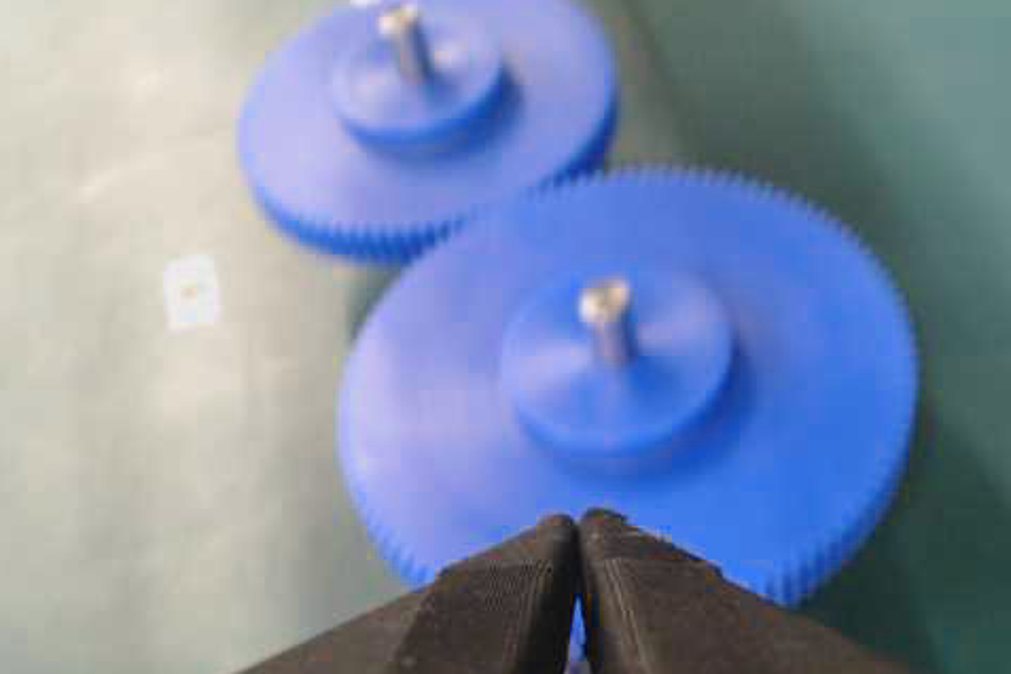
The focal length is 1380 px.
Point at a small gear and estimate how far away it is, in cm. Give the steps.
Position in the image: (422, 109)
Opposite edges: (256, 192), (596, 24)
Size in pixels = √((596 − 256)² + (192 − 24)²) = 379 px
True size ≈ 11.9 cm
Depth = focal length × true size / size in pixels = 1380 × 11.9 / 379 = 43.3 cm
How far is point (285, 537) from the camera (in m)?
0.41
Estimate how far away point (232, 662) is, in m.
0.39
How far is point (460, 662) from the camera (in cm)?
9.7
